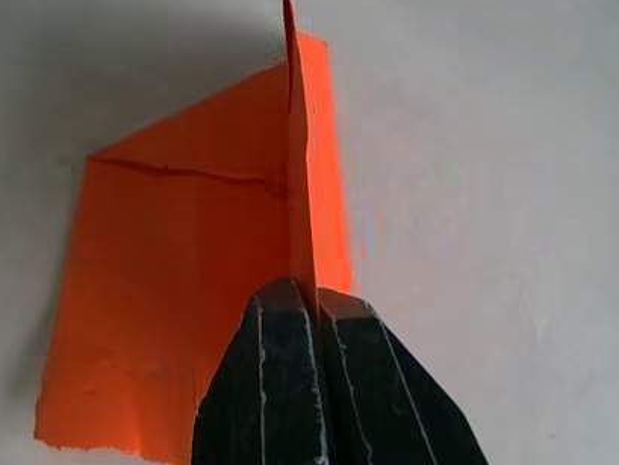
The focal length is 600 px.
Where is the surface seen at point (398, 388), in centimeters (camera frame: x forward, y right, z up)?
(6.9, 1.0, -1.8)

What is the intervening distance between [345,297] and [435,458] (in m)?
0.030

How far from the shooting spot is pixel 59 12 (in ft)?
0.557

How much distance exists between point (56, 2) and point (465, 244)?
0.155m

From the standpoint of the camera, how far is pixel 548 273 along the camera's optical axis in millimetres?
229

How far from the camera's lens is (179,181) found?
15.5 centimetres

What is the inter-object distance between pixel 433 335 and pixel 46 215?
0.118 m

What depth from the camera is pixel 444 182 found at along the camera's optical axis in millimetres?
224

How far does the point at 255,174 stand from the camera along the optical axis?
0.164 meters

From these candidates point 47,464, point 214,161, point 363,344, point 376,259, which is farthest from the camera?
point 376,259

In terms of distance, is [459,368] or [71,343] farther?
[459,368]

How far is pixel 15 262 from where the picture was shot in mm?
132

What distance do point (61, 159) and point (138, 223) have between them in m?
0.027

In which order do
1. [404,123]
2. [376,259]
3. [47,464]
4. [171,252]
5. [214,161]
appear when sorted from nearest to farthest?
1. [47,464]
2. [171,252]
3. [214,161]
4. [376,259]
5. [404,123]

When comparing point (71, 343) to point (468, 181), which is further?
point (468, 181)

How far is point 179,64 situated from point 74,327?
3.62 inches

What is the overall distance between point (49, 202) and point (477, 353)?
136mm

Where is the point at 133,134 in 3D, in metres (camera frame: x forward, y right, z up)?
(0.162, -0.049, 0.027)

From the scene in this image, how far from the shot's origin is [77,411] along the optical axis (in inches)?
4.87

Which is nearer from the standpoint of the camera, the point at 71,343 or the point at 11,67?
the point at 71,343

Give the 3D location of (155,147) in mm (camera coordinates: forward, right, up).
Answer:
(161, -43, 23)

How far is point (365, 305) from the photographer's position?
8.4 centimetres

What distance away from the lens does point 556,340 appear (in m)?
0.213
